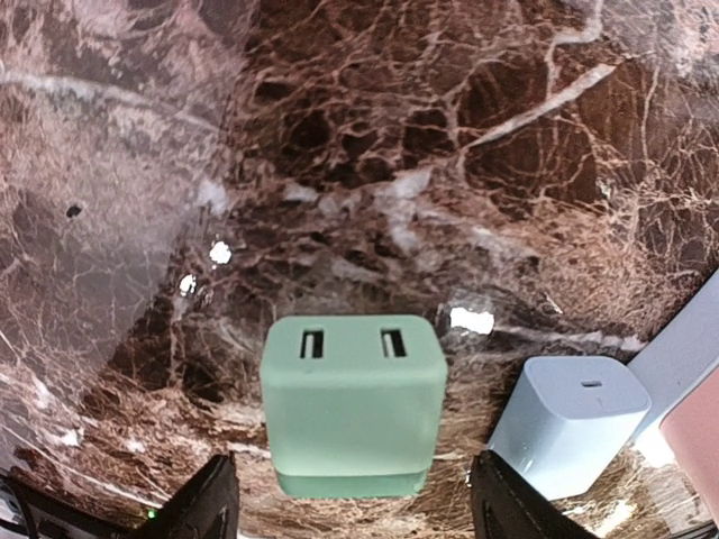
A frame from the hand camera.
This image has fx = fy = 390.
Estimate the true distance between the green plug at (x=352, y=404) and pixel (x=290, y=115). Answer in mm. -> 61
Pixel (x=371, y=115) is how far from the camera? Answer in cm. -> 8
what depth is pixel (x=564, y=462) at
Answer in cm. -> 9
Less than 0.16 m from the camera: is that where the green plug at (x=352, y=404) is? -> yes
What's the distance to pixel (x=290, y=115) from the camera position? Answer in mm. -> 76
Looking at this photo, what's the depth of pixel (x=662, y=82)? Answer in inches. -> 3
